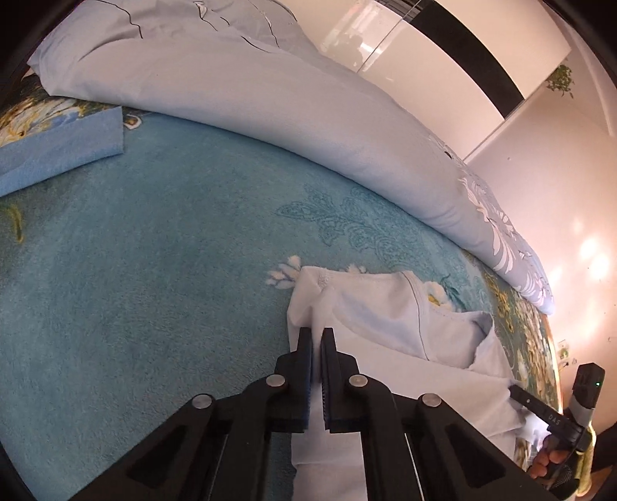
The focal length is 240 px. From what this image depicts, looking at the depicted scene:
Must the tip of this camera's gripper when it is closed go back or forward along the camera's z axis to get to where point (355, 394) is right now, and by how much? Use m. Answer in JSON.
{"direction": "back", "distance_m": 0.059}

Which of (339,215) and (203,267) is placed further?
(339,215)

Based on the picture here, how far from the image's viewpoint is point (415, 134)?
41.8 cm

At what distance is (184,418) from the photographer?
54 mm

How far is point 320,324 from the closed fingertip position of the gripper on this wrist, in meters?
0.008

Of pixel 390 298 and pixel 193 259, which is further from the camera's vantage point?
pixel 390 298

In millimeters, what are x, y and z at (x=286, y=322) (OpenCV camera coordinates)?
(-16, 32, 144)

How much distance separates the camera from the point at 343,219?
224mm

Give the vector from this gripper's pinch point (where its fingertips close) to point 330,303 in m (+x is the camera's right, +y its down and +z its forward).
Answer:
(0.012, -0.014, 0.021)

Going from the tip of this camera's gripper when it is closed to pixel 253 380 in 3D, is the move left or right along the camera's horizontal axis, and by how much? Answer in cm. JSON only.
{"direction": "left", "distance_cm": 3.1}

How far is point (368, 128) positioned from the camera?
254 millimetres

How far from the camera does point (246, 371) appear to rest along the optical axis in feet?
0.382

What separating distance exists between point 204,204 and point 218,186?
0.024 m

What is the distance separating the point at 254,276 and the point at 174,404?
92mm

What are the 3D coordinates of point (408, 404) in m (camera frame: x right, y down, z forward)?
(0.034, 0.047, 0.069)

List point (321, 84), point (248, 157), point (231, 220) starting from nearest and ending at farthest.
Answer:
point (231, 220) → point (248, 157) → point (321, 84)

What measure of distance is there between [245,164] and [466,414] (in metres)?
0.313

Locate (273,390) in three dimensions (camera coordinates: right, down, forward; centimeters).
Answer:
(-1.3, 4.0, 7.1)

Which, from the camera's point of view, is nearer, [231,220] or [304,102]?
[231,220]

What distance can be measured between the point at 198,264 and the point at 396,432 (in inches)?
5.21

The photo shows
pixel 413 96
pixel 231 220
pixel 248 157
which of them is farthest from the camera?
pixel 413 96

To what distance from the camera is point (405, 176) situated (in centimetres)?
25.9

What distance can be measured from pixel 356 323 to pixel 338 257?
60 millimetres

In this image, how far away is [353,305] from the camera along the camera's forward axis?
16.1 centimetres

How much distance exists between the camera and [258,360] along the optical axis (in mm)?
123

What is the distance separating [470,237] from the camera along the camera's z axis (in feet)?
1.049

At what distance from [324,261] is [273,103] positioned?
17.4 centimetres
